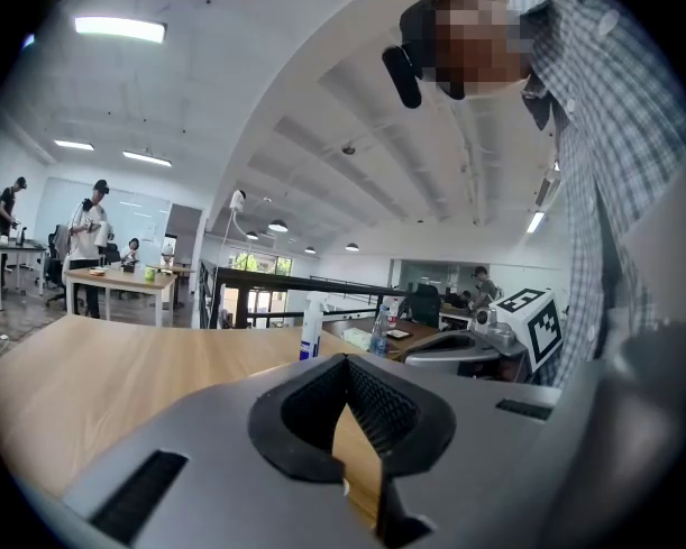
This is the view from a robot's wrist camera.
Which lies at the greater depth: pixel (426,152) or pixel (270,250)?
I'd go with pixel (270,250).
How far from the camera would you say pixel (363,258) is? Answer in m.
Approximately 5.94 metres.
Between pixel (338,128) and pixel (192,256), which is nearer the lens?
I'd say pixel (338,128).
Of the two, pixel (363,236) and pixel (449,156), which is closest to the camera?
Pixel (449,156) is closer to the camera.
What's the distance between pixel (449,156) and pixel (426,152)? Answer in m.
Just about 0.47 metres.
